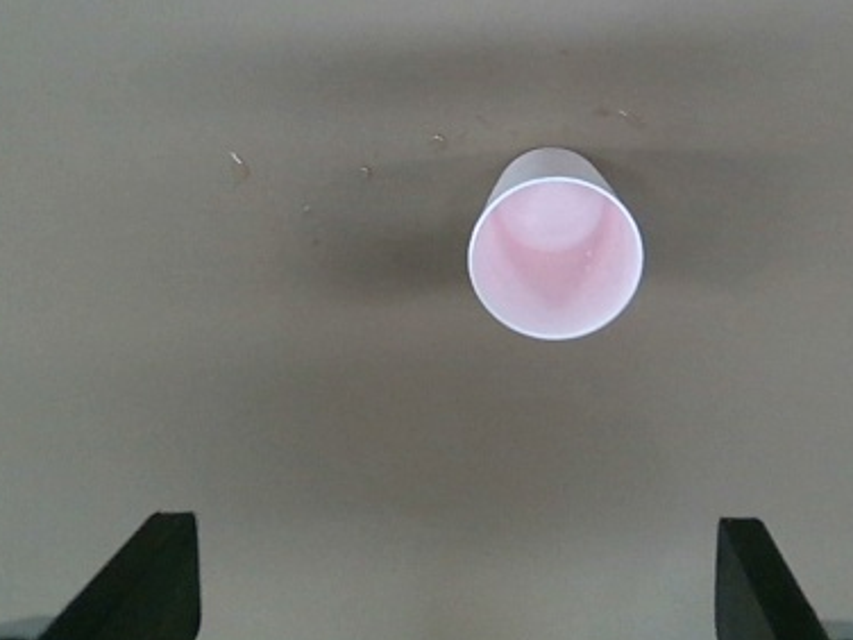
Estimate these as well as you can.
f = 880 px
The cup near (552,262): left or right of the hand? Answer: right
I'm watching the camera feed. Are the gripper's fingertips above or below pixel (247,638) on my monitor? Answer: above
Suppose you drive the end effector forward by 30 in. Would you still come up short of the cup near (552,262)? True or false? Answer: false
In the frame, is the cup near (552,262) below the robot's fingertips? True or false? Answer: false
